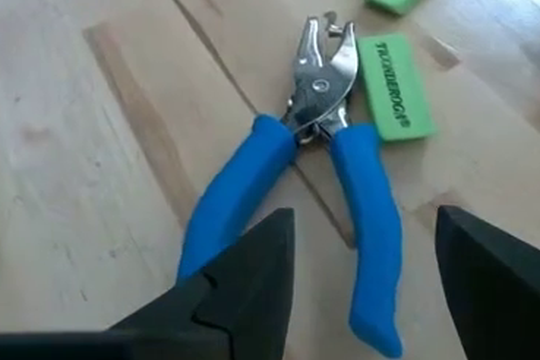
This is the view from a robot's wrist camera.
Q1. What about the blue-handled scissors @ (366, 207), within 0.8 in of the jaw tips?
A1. No

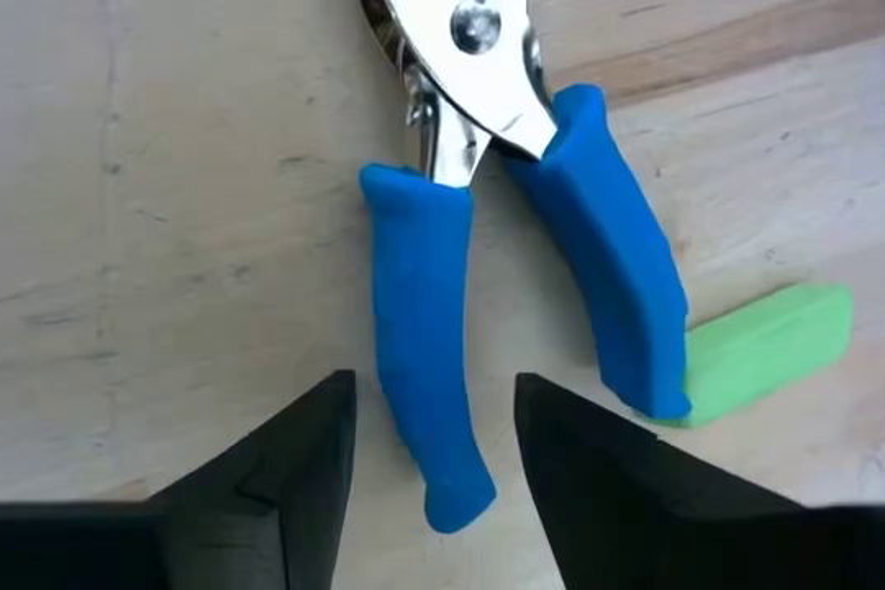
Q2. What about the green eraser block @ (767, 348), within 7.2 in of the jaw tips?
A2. Yes

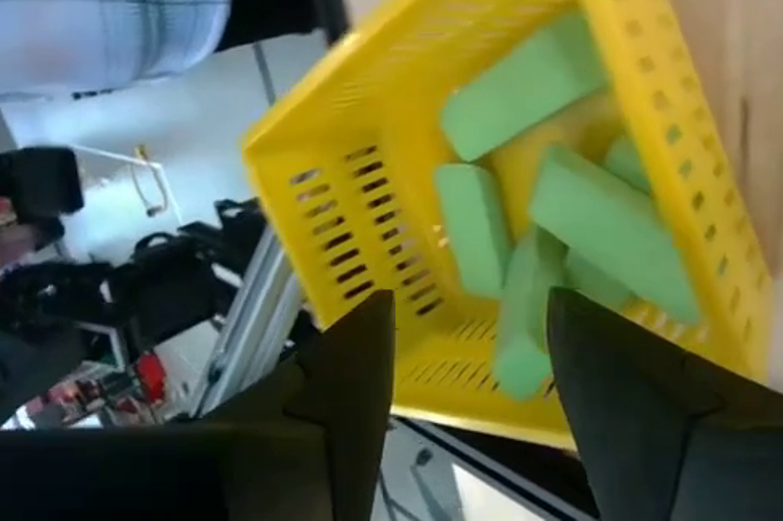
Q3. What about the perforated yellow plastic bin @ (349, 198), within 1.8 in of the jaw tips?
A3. No

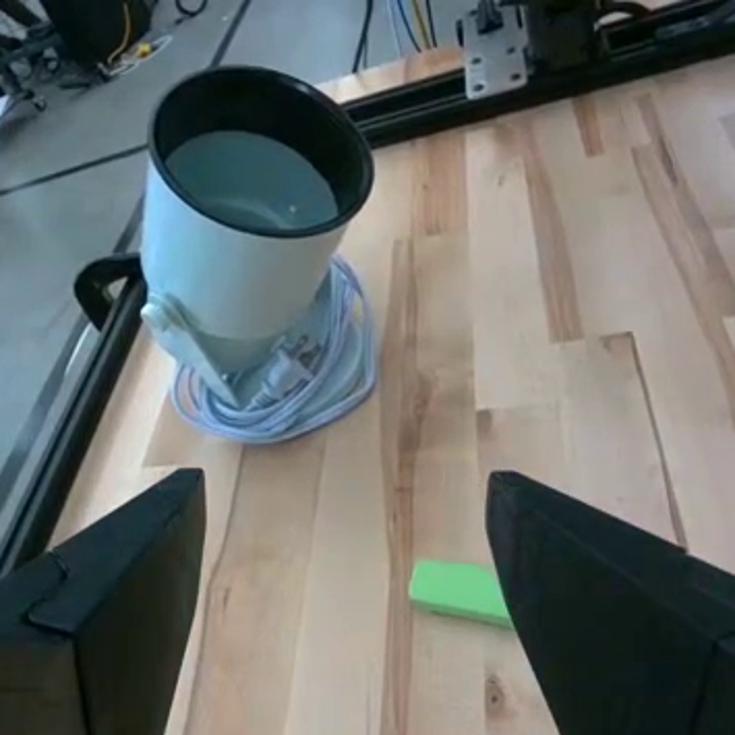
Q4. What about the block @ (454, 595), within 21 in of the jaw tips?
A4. Yes

